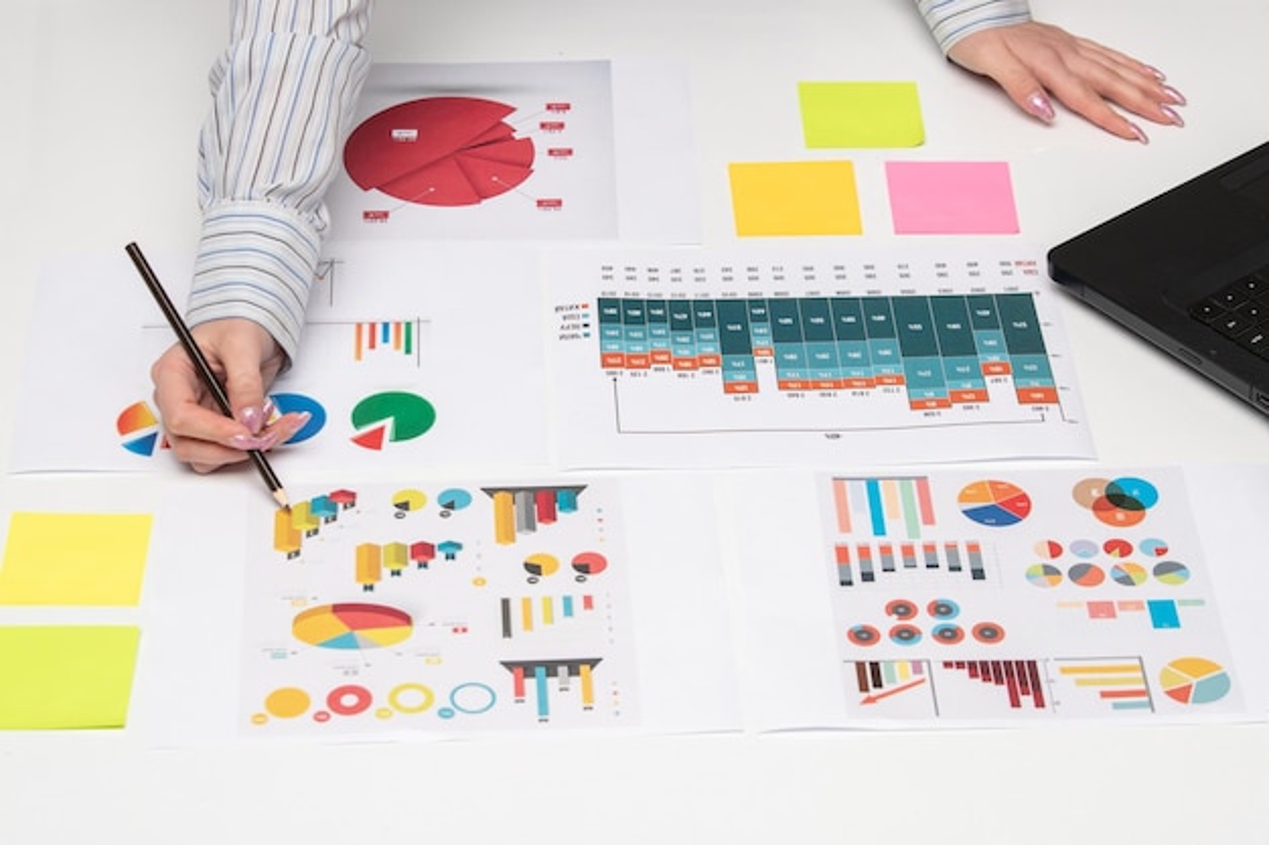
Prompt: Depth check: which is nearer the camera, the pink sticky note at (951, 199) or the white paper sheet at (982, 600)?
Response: white paper sheet

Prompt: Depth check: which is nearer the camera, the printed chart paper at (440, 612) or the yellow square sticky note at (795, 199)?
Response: printed chart paper

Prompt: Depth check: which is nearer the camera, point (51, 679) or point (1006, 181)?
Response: point (51, 679)

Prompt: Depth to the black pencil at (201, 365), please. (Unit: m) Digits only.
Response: 1.35

